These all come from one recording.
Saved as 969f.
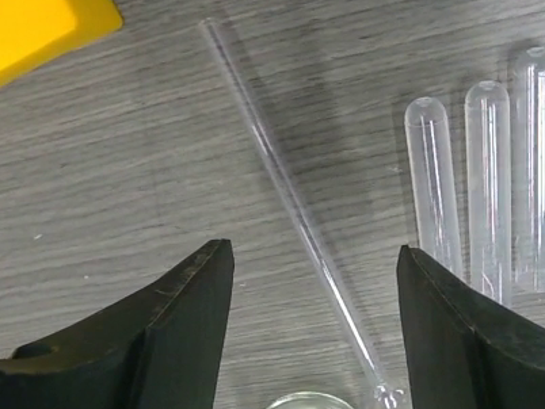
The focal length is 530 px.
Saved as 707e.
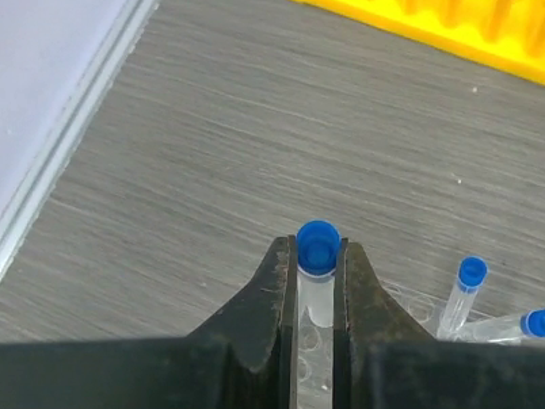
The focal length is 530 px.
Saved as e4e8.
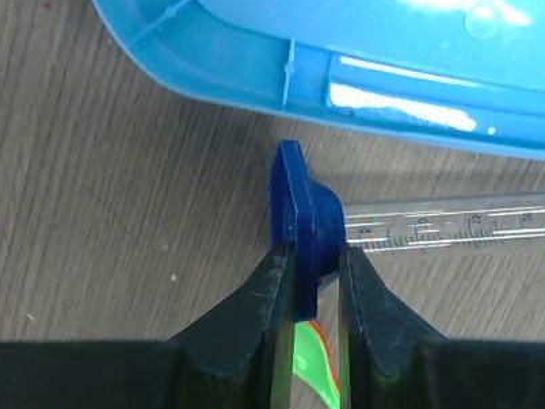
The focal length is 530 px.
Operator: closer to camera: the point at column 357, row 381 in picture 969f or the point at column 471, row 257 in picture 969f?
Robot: The point at column 471, row 257 in picture 969f.
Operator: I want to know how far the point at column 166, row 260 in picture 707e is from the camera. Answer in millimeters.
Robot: Roughly 378 millimetres.
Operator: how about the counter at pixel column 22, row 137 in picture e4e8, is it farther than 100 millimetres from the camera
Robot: Yes.
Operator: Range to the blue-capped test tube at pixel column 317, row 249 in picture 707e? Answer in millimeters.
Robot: Roughly 134 millimetres.
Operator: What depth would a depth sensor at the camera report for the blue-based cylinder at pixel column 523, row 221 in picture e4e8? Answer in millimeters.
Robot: Roughly 189 millimetres.
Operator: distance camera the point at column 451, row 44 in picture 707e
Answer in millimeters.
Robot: Roughly 374 millimetres.
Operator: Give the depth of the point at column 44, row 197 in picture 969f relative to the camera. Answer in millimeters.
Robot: Roughly 190 millimetres.
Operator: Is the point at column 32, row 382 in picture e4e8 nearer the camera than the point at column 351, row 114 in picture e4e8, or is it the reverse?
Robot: The point at column 32, row 382 in picture e4e8.
